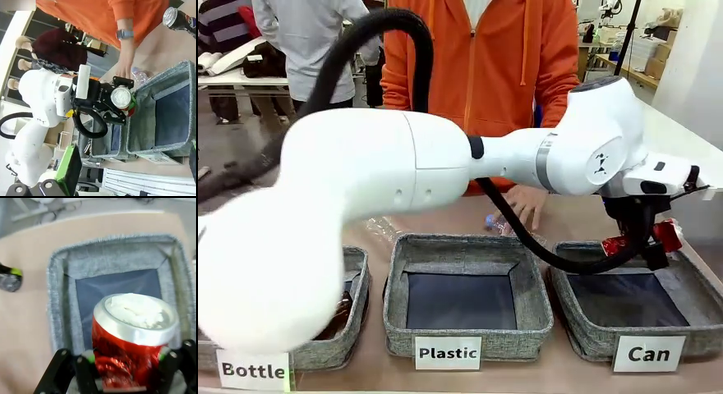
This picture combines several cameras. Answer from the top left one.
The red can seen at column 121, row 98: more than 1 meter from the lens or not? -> no
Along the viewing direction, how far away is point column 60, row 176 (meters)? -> 0.114 meters
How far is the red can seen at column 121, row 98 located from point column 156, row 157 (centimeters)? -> 18.9 centimeters
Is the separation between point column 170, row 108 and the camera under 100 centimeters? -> yes
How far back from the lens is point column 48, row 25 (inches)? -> 265.1 inches
